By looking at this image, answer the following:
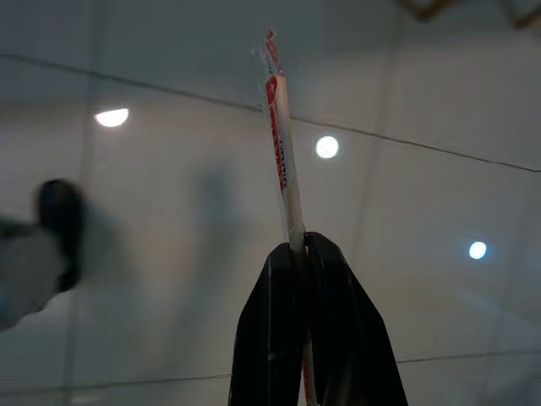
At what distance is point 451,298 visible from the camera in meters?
0.869

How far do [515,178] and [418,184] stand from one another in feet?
1.019

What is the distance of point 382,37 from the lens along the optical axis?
82.0 centimetres

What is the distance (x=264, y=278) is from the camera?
0.274 feet

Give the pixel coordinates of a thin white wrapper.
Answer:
[284, 161]

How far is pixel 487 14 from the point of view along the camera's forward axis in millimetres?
888

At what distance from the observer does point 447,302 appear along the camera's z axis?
866mm

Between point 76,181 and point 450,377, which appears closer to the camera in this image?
point 76,181

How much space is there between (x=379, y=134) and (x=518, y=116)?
0.433 meters

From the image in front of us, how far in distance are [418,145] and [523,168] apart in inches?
13.46

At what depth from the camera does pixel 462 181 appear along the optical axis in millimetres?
871

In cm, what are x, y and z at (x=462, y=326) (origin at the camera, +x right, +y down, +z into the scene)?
(49.5, 33.0, 88.0)

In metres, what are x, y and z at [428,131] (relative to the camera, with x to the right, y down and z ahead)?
(0.389, -0.166, 0.841)

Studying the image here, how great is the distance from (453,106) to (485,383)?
2.390 feet

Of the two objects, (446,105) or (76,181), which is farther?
(446,105)

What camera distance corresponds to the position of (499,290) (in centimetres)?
91.2

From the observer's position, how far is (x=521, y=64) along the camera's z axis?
0.920 meters
